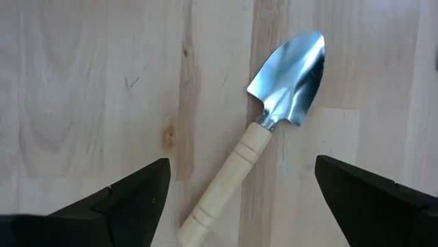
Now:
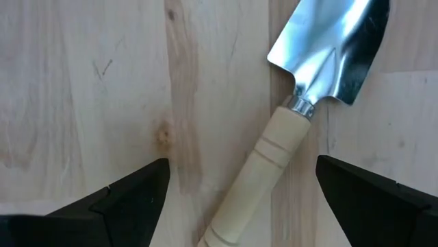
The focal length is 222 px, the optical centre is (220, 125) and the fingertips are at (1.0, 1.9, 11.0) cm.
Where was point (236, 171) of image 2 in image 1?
[219, 165]
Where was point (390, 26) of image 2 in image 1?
[324, 79]
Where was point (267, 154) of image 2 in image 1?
[243, 154]
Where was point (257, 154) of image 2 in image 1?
[236, 153]
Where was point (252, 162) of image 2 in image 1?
[231, 159]
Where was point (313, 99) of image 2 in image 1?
[275, 119]
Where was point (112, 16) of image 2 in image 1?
[143, 49]
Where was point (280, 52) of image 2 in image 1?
[255, 86]
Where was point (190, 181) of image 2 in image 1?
[184, 171]
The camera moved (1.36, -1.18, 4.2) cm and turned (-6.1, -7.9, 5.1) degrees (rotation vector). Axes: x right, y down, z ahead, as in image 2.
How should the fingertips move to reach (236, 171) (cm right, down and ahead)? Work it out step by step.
Match in image 1: (219, 165)
Lens distortion: small
With the camera's turn undone = (219, 165) rotated by (6.1, 7.9, -5.1) degrees = (252, 140)
Shift in y = 140 - 171 = -31 px
Pixels from centre = 140 - 125 = 15 px
Depth = (focal length * move down - pixels from centre * move ahead) / shift = (222 * (-1.18) - 15 * 4.2) / (-31) = (-261.96 - 63) / (-31) = -324.96 / (-31) = 10.5 cm
Right of the camera = (x - centre x) * depth / focal length = (236 - 220) * 10.5 / 222 = 0.8 cm
Down from the camera = (y - centre y) * depth / focal length = (171 - 125) * 10.5 / 222 = 2.2 cm
From the fingertips = (right, down, depth) - fingertips = (0.8, 2.2, 10.5) - (1.0, 1.9, 11.0) = (-0.2, 0.3, -0.5) cm
Is that point where the fingertips would close? yes
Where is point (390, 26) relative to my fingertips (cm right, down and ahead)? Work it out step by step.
Match in image 1: (324, 79)
Lens distortion: small
With the camera's turn undone = (324, 79) rotated by (6.1, 7.9, -5.1) degrees = (362, 37)
Shift in x = 362 - 390 = -28 px
Pixels from centre = 362 - 220 = 142 px
Depth = (focal length * move right - pixels from centre * move ahead) / shift = (222 * 1.36 - 142 * 4.2) / (-28) = (301.92 - 596.4) / (-28) = -294.48 / (-28) = 10.5 cm
Right of the camera = (x - centre x) * depth / focal length = (390 - 220) * 10.5 / 222 = 8.0 cm
Down from the camera = (y - centre y) * depth / focal length = (26 - 125) * 10.5 / 222 = -4.7 cm
From the fingertips = (right, down, depth) - fingertips = (8.0, -4.7, 10.5) - (1.0, 1.9, 11.0) = (7.0, -6.6, -0.5) cm
Is that point where the fingertips would close? no
